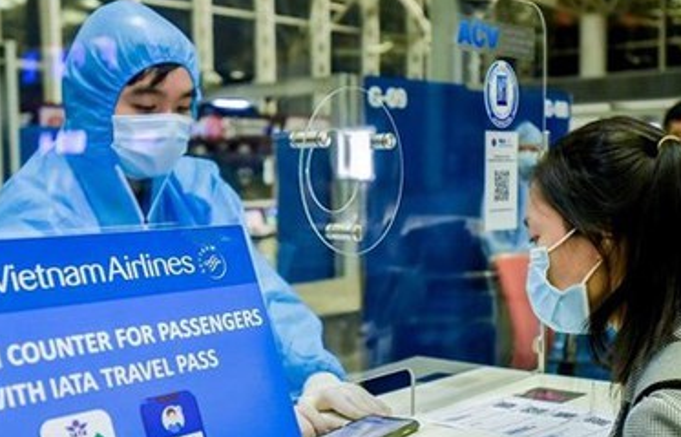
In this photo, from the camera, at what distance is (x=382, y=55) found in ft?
10.6

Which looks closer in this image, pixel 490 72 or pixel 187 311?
pixel 187 311

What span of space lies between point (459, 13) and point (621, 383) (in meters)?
1.36

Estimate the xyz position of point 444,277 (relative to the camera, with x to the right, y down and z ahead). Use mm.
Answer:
(311, 175, 2802)

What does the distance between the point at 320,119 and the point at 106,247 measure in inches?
50.7

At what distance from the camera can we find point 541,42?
2577 millimetres

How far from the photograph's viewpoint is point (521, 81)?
2.34 m

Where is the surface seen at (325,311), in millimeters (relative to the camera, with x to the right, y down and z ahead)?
(-37, 237, 2378)

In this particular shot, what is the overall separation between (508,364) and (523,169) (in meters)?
0.55

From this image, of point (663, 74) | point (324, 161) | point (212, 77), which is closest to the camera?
point (324, 161)

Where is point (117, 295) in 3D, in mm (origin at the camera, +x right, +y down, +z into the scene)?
(-254, 87, 1064)

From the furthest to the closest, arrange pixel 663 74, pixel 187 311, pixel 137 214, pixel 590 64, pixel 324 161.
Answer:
pixel 590 64, pixel 663 74, pixel 324 161, pixel 137 214, pixel 187 311

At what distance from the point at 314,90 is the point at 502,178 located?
672 mm

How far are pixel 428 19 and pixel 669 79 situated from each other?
815 cm

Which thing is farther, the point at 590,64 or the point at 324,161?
the point at 590,64

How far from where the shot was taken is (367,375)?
191cm

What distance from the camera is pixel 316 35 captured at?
121 inches

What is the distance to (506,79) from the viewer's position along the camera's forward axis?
227cm

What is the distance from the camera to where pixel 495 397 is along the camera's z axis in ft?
6.10

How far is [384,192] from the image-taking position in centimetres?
232

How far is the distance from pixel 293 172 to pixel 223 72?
3.98ft

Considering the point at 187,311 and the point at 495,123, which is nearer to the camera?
the point at 187,311

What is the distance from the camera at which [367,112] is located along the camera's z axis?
2446 mm
